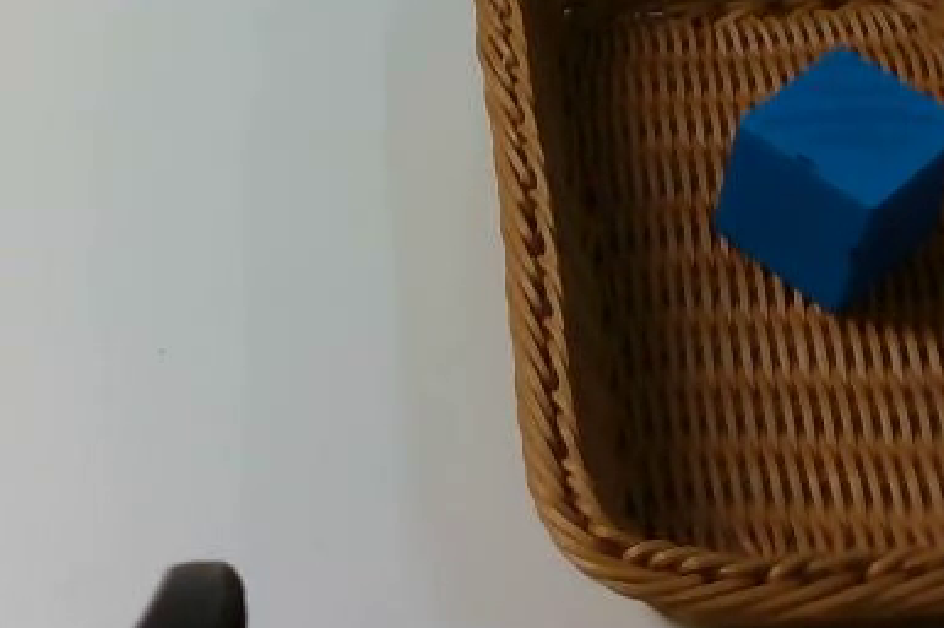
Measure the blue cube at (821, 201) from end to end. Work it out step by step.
Physical size ≈ 7.1 cm
Endpoints: (780, 275), (893, 74)
Apparent size = √((893 - 780)² + (275 - 74)²) = 231 px
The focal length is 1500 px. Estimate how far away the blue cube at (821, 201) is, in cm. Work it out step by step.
Distance = focal length × physical size / apparent size = 1500 × 7.1 / 231 = 46.1 cm
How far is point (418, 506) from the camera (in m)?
0.453
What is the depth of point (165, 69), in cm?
59.2
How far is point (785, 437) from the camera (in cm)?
45.3
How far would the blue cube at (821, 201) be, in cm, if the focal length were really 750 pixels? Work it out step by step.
Distance = focal length × physical size / apparent size = 750 × 7.1 / 231 = 23.1 cm
